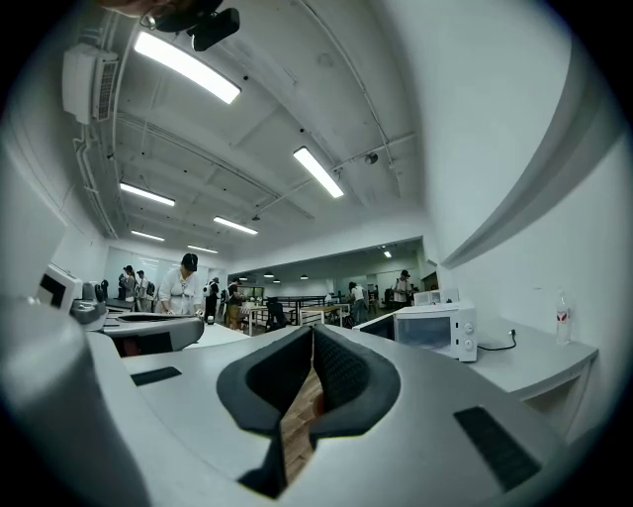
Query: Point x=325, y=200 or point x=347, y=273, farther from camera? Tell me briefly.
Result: Point x=347, y=273 is further away.
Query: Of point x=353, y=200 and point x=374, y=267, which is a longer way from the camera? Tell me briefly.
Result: That would be point x=374, y=267.
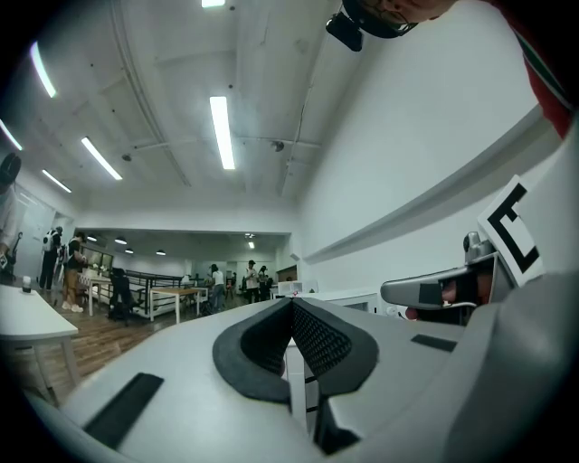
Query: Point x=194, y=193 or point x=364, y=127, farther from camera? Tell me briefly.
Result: Point x=194, y=193 is further away.
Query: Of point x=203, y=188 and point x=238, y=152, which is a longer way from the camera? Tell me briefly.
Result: That would be point x=203, y=188.
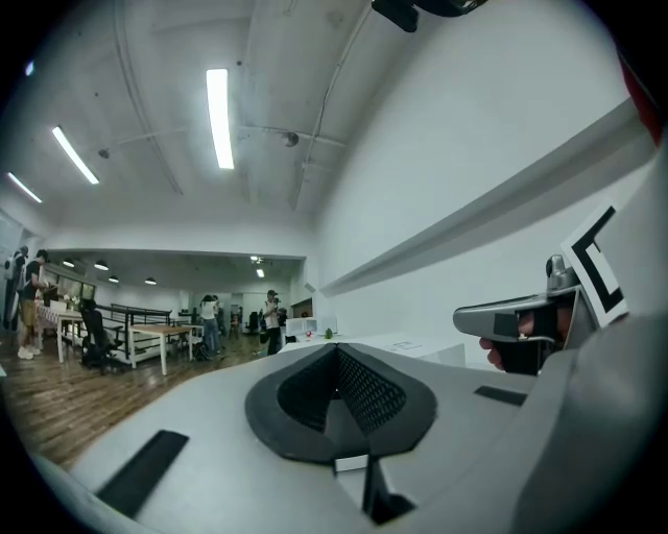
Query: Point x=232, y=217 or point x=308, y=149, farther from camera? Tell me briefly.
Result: Point x=232, y=217 is further away.
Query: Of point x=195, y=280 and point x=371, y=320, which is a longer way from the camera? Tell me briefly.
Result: That would be point x=195, y=280.
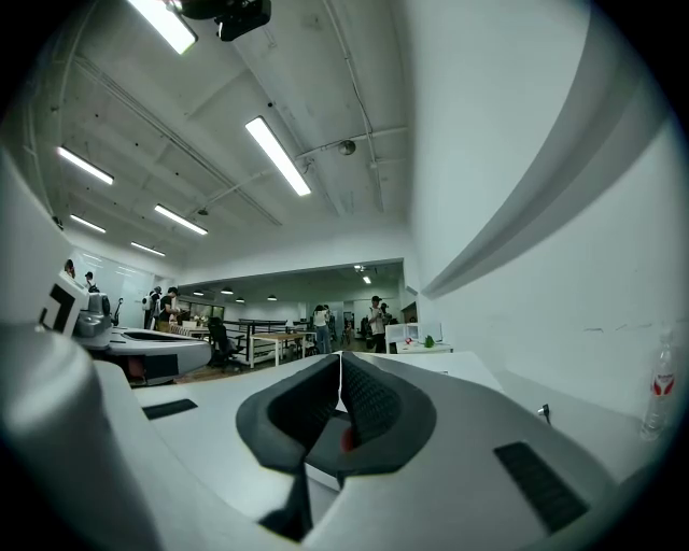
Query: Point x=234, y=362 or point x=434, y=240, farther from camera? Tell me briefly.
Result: Point x=234, y=362 is further away.
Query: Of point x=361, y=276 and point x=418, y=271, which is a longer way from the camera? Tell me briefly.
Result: That would be point x=361, y=276.
